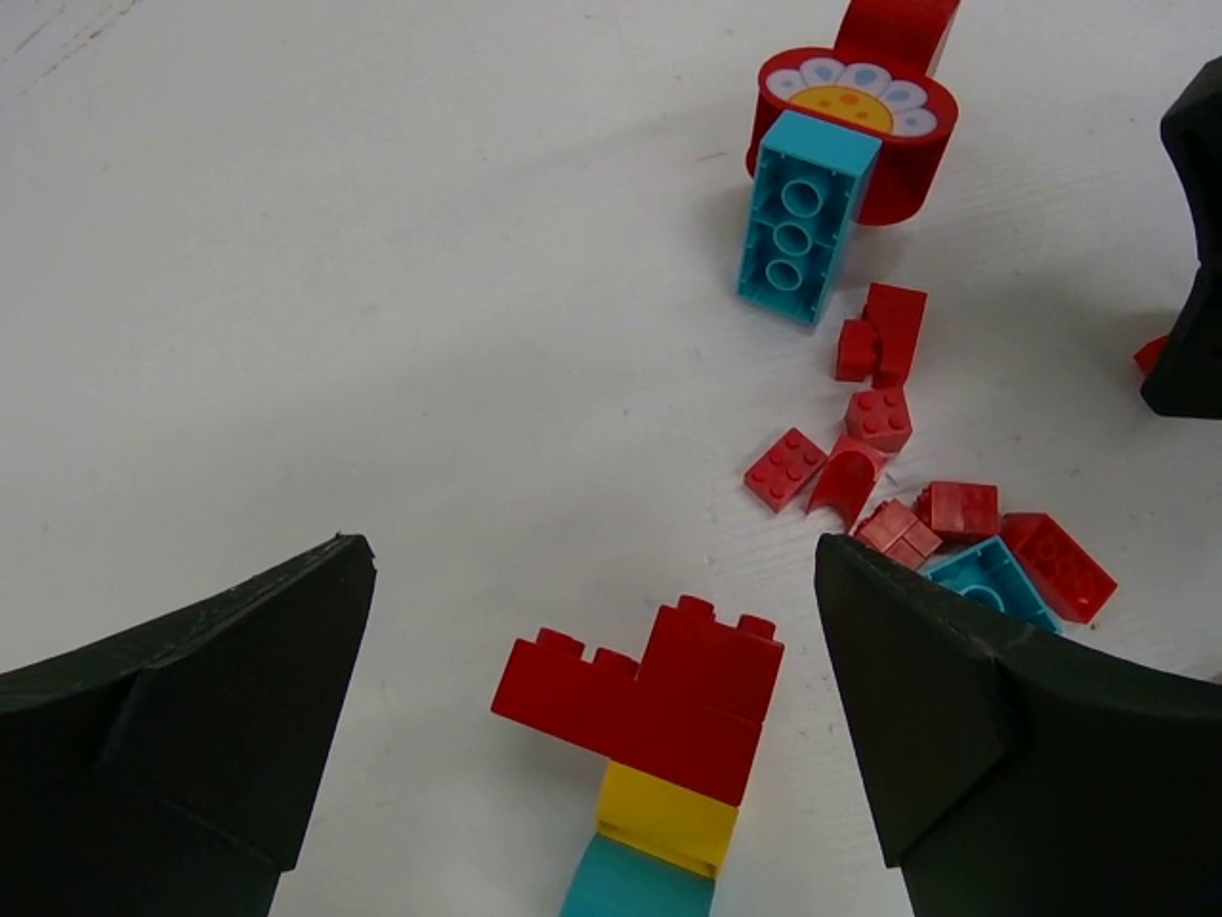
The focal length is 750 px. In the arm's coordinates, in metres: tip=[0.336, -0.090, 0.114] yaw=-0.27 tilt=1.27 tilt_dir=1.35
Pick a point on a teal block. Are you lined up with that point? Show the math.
Teal block: pixel (816, 163)
Going straight down, the gripper lands at: (650, 633)
Offset right in the image ~ 0.059 m
Offset up in the image ~ 0.121 m
Image right, in the arm's axes = (cos(yaw), sin(yaw)) = (cos(-0.27), sin(-0.27)) = (0.964, -0.267)
Image up, in the arm's axes = (-sin(yaw), cos(yaw)) = (0.267, 0.964)
Move = offset right * image right + offset up * image up = 0.059 * (0.964, -0.267) + 0.121 * (0.267, 0.964) = (0.089, 0.101) m
Target = tip + move = (0.336, -0.090) + (0.089, 0.101) = (0.425, 0.011) m
Distance to move = sqrt(0.089**2 + 0.101**2) = 0.135 m
Lined up (within 0.02 m)? 0.135 >= 0.02, so no
